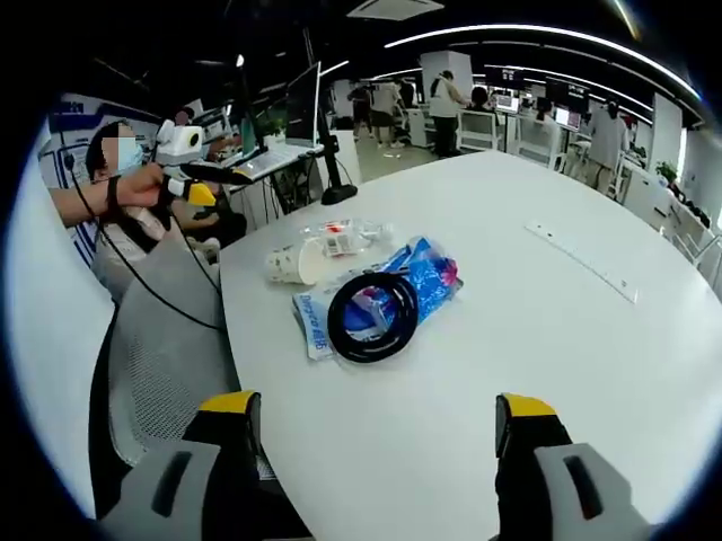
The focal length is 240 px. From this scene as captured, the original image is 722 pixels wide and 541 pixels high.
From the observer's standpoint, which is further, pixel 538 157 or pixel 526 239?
pixel 538 157

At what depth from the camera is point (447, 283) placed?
0.986 ft

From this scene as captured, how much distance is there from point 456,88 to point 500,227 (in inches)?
122.47

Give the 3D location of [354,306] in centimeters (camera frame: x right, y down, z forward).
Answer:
(-2.2, 2.9, 30.5)

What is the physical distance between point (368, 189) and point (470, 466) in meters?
0.648

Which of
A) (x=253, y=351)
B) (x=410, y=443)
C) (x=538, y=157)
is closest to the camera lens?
(x=410, y=443)

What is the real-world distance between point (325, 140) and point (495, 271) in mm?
629

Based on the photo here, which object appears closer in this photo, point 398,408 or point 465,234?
point 398,408

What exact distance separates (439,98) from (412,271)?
3250mm

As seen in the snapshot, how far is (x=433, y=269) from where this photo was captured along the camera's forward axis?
1.046 ft

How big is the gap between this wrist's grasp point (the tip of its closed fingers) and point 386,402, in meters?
0.123

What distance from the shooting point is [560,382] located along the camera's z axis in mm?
197

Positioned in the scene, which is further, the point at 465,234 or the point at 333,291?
the point at 465,234

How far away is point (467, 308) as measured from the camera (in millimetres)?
301

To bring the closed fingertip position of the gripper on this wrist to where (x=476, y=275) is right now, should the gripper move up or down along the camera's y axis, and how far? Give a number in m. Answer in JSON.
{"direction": "up", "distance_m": 0.067}

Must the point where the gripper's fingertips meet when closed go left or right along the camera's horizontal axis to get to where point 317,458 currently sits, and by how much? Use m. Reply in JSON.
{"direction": "left", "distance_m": 0.067}

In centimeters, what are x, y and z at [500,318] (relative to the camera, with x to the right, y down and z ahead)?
(16.9, 4.6, 28.0)

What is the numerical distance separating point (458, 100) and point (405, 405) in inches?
135.31

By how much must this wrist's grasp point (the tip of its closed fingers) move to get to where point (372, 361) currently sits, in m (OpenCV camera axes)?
(-0.010, 0.028, 0.117)

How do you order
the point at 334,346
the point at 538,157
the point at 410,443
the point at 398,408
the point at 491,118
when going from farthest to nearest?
1. the point at 491,118
2. the point at 538,157
3. the point at 334,346
4. the point at 398,408
5. the point at 410,443

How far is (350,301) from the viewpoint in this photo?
304mm

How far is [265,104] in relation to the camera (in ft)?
11.352

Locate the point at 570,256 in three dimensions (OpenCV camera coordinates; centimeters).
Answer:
(38.1, -5.2, 33.9)

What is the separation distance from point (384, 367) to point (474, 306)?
148mm

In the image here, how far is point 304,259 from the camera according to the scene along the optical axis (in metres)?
0.345

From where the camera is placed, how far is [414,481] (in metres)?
0.162

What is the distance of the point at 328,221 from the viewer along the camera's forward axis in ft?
1.726
